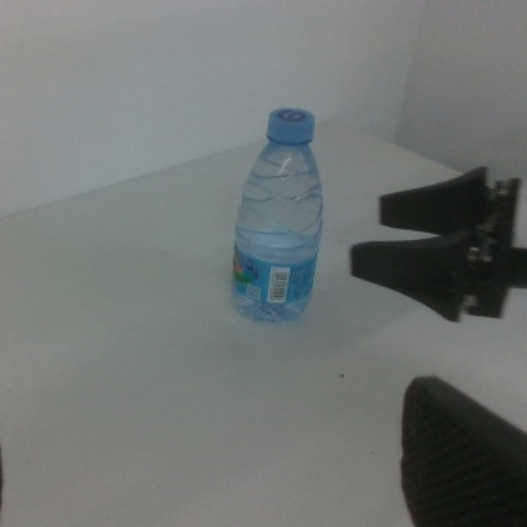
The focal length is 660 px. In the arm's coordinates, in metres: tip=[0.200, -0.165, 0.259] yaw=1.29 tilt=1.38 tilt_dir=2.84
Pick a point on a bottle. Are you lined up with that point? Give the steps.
Bottle: at (278, 227)
Going straight down, the gripper lands: below the picture
Error right in the picture ≈ 0.074 m
Error up in the picture ≈ 0.336 m
Picture right, in the arm's axes = (cos(yaw), sin(yaw)) = (cos(1.29), sin(1.29)) = (0.277, 0.961)
Picture up, in the arm's axes = (-sin(yaw), cos(yaw)) = (-0.961, 0.277)
Move = error right * picture right + error up * picture up = 0.074 * (0.277, 0.961) + 0.336 * (-0.961, 0.277) = (-0.302, 0.164) m
Goal = tip + move = (0.200, -0.165) + (-0.302, 0.164) = (-0.102, -0.001) m
Length of the move = sqrt((-0.302)^2 + 0.164^2) = 0.344 m
Lined up (within 0.02 m)? 0.344 >= 0.02, so no
